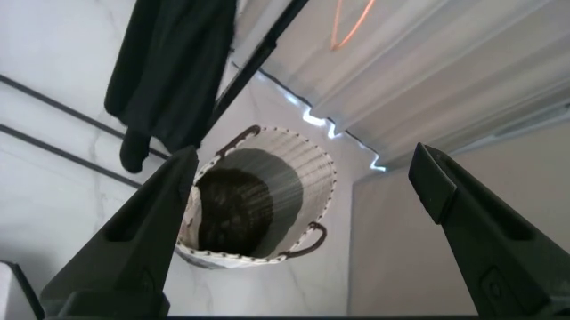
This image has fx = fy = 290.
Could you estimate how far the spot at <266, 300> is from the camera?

about 1086 millimeters

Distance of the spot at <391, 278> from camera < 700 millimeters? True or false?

false

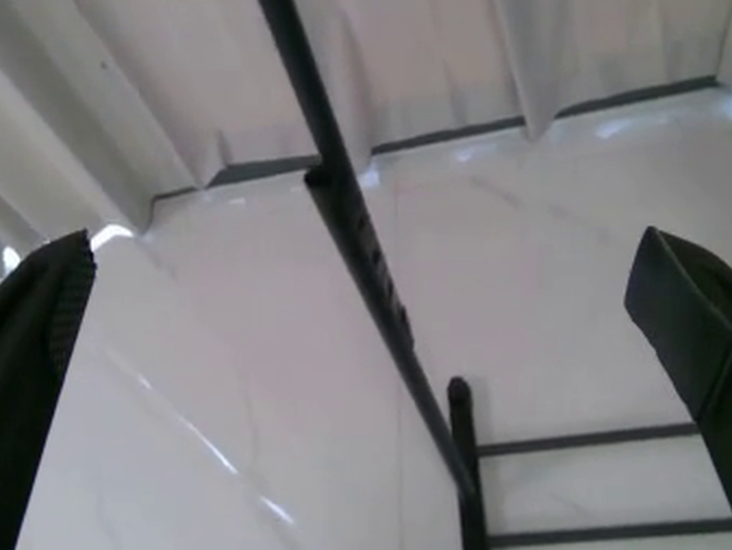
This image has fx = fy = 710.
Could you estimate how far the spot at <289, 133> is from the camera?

about 1547 millimeters

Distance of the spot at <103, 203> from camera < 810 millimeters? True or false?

false

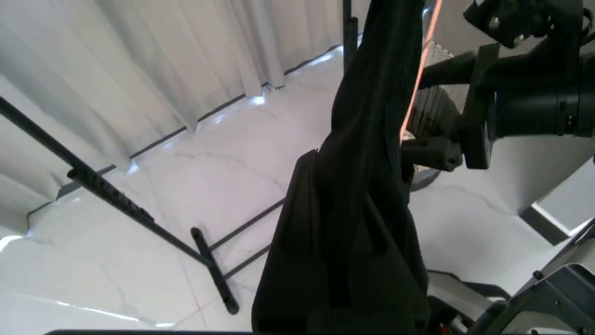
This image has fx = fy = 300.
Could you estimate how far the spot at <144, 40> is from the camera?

about 1249 millimeters

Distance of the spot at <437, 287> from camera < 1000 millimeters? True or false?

true

